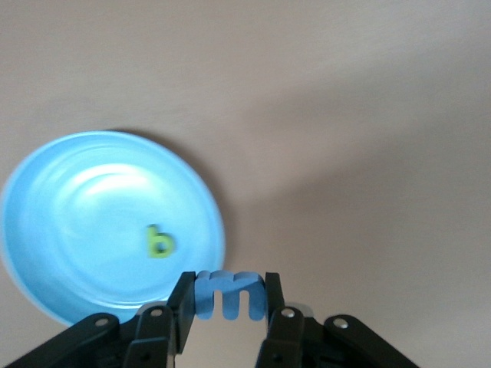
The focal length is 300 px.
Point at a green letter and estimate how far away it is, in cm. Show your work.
Location: (159, 240)
Opposite edges: (147, 241), (174, 241)
Size in pixels = 174 - 147 = 27 px
Actual size ≈ 2.6 cm
Depth = focal length · actual size / size in pixels = 300 · 2.6 / 27 = 28.9 cm
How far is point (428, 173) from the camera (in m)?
0.282
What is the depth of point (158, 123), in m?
0.269
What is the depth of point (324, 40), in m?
0.254
